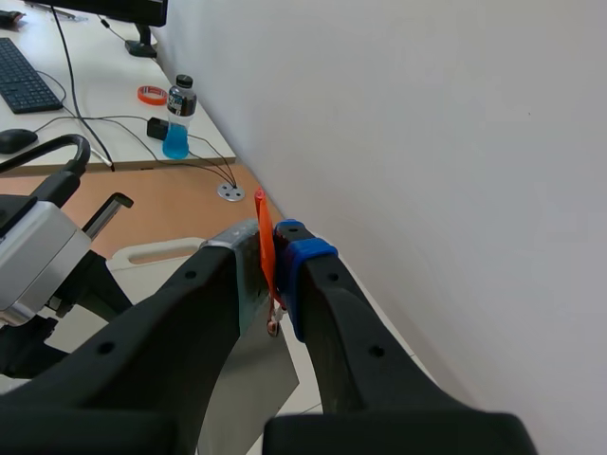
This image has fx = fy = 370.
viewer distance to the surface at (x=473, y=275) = 59.9 centimetres
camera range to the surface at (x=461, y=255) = 61.1 centimetres
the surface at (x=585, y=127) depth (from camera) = 45.1 centimetres
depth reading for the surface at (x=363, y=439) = 4.1 centimetres
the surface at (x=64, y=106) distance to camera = 98.3 centimetres
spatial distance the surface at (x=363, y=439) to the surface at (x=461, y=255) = 62.1 centimetres
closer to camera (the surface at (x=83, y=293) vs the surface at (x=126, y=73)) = the surface at (x=83, y=293)
